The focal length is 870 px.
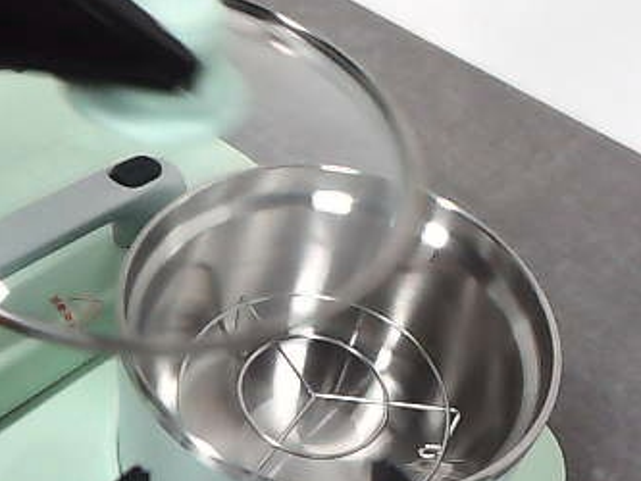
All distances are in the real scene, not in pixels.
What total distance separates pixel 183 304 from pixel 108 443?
0.219 feet

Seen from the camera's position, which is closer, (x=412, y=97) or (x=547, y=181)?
(x=547, y=181)

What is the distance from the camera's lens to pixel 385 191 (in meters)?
0.36

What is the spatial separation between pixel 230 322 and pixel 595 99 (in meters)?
0.43

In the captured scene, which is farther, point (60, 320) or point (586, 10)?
point (586, 10)

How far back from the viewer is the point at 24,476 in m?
0.33

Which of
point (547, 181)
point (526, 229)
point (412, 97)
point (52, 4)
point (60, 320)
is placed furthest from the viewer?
point (412, 97)

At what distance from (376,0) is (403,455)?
0.51 meters

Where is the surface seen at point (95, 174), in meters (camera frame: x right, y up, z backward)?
(-0.094, 0.028, -0.359)

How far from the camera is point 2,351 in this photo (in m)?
0.33

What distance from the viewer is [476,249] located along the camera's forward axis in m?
0.35

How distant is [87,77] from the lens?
17.9cm

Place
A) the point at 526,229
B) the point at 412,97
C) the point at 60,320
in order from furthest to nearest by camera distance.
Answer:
the point at 412,97, the point at 526,229, the point at 60,320

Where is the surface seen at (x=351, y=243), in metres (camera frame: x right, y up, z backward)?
(0.013, -0.001, -0.368)

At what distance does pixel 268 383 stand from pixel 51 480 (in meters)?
0.10

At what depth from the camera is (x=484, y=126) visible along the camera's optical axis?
2.197ft

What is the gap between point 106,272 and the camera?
1.219ft

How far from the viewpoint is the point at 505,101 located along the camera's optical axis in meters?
0.70

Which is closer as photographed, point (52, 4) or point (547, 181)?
point (52, 4)

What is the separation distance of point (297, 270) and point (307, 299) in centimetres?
1.3

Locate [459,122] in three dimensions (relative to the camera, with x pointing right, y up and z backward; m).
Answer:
(0.103, 0.088, -0.666)

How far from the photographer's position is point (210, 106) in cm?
20.1

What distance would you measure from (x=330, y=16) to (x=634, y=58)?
0.25m
